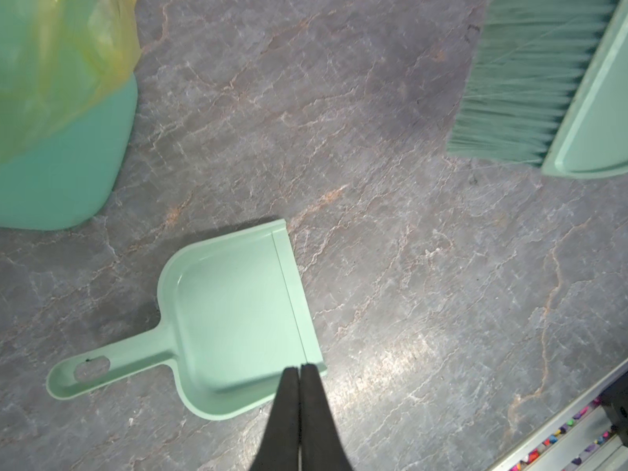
Q: what depth is the spot at <321, 68> at
I need it in centimeters. Leave out the unit.
A: 32.1
Q: Please report the distance between the lens and the table at <442, 285>. I need it in centimeters. Leave out the unit.
A: 30.1
Q: Is the spot at <513, 342> further back in the scene than the spot at <106, 64>?
A: yes
Q: Find the depth of the dustpan at <238, 314>. I need it in centimeters. Leave out the unit.
A: 25.3
Q: Does the spot at <111, 386> or the spot at <299, 18> sit farther from the camera?
A: spot at <299, 18>
Q: Tell me the distance between the camera and the spot at <560, 448>. I need it in centimeters. Leave out the unit.
A: 30.0
Q: Tell me how far into the scene the spot at <439, 120> sits, measured from the camera. I need it in centimeters. Leave out the unit.
A: 34.0
